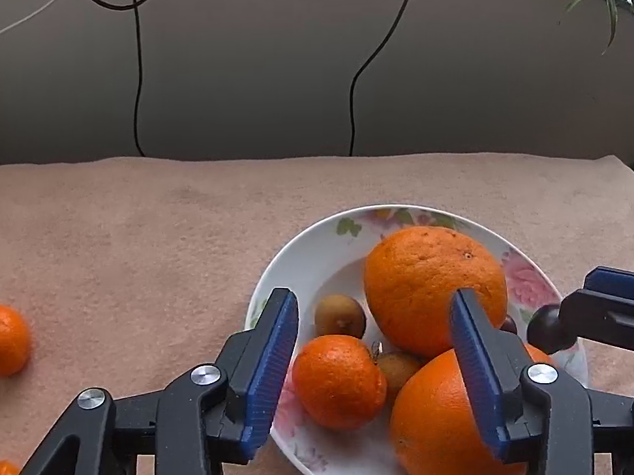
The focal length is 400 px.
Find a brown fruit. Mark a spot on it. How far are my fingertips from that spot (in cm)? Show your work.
Where the fingertips would meet: pixel (372, 299), depth ≈ 13.1 cm
Brown fruit: pixel (340, 315), depth ≈ 18.2 cm
Forward = object depth - fingertip depth = 18.2 - 13.1 = 5.1 cm
Right of the fingertips ≈ -1.5 cm
Down from the fingertips ≈ 2.2 cm
Total distance = √(forward² + right² + down²) = √(5.1² + (-1.5)² + 2.2²) = 5.8 cm
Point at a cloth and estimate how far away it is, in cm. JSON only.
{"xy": [133, 266], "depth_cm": 19.9}
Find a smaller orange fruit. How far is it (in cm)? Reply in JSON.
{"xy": [340, 386], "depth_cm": 13.7}
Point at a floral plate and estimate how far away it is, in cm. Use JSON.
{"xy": [357, 468], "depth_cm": 13.7}
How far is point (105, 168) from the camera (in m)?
0.243
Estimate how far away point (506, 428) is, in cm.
6.4
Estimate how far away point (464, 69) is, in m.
0.455
